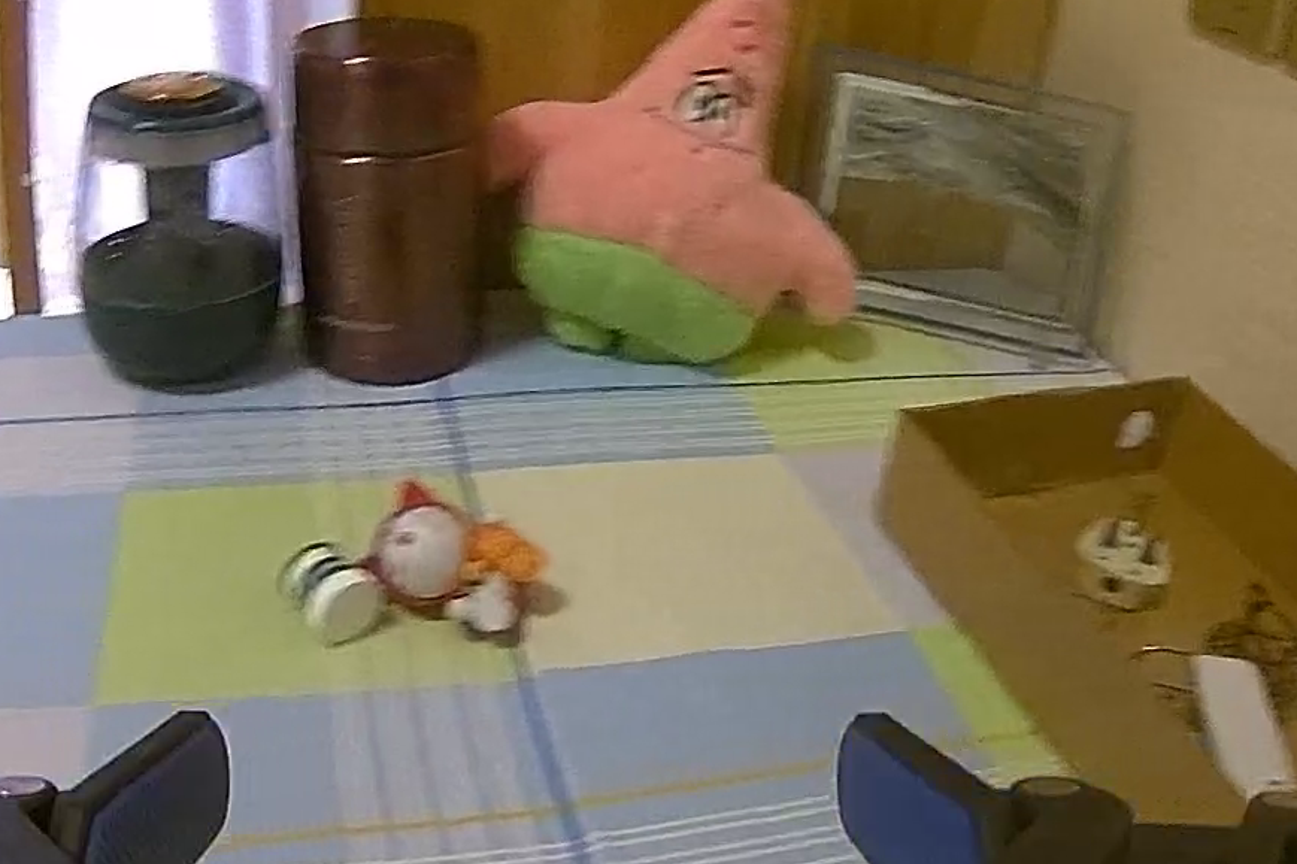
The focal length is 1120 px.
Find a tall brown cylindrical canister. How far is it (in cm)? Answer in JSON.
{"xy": [391, 200], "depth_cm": 58.5}
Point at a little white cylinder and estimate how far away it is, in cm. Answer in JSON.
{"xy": [329, 593], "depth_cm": 44.8}
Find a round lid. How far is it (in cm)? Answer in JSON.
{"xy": [178, 114], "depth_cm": 54.8}
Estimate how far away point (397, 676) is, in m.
0.45
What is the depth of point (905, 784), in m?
0.12
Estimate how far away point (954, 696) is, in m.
0.45
